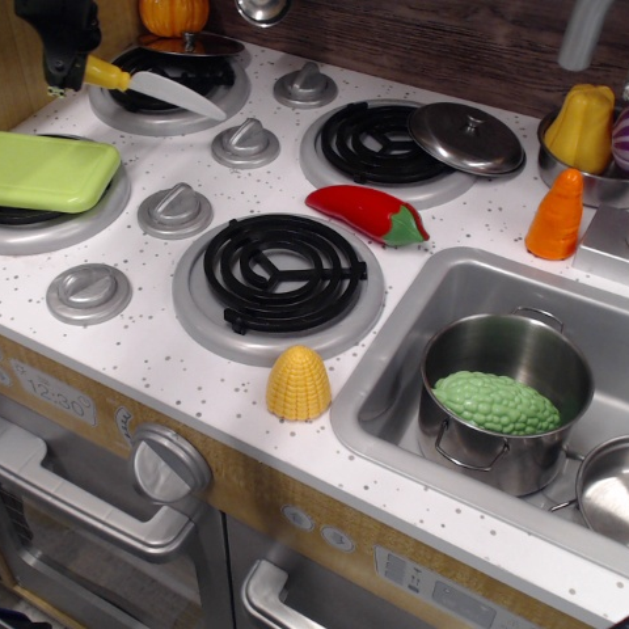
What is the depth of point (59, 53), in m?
0.529
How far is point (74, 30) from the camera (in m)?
0.537
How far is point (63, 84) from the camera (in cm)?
54.2
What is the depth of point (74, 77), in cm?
58.1
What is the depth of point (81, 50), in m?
0.551
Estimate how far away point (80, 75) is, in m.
0.562
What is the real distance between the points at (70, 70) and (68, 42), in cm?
2.8
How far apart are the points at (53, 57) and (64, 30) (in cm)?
2.3
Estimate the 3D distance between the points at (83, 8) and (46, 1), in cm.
2.4
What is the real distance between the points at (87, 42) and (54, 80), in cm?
7.0
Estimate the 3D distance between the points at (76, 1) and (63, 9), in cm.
1.4
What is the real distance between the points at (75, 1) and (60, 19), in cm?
2.2
